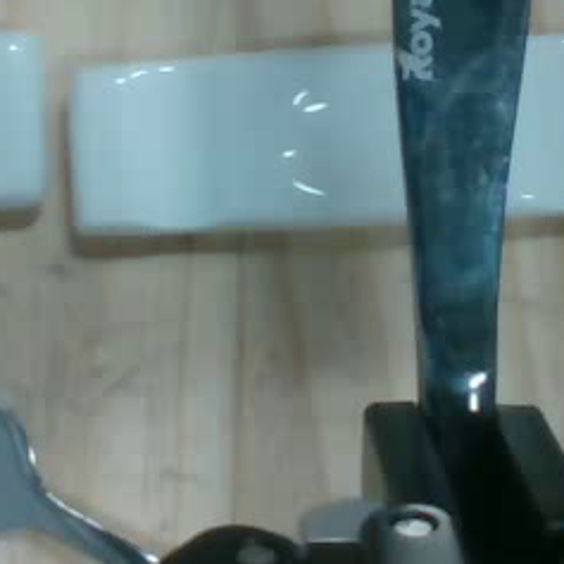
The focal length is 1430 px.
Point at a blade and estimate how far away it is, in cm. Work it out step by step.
Position in the image: (458, 13)
Opposite edges: (396, 61), (522, 61)
Apparent size = 522 − 396 = 126 px
True size ≈ 1.5 cm
Depth = focal length × true size ÷ apparent size = 1430 × 1.5 ÷ 126 = 17.0 cm
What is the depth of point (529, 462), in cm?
15.8
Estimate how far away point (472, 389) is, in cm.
17.7
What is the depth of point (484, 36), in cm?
17.0
